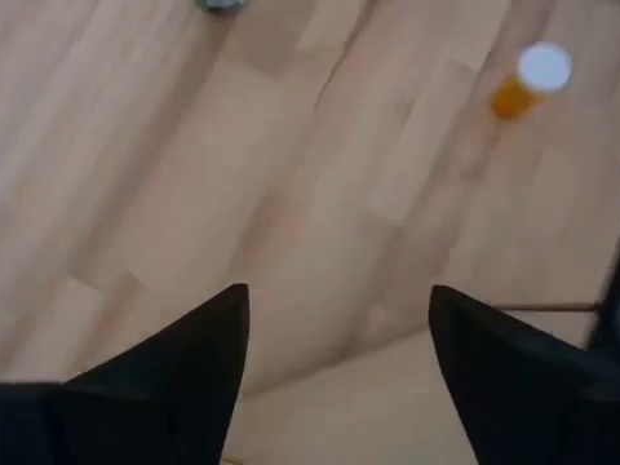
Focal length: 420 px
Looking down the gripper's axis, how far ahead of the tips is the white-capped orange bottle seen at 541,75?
Something like 29.8 cm.

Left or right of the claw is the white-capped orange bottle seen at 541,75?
It's right for the white-capped orange bottle seen at 541,75.

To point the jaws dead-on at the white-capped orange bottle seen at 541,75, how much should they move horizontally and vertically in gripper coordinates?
In the gripper's frame, pointing the fingers straight at the white-capped orange bottle seen at 541,75 calls for a shift of 19.6 cm to the right and 6.4 cm up.

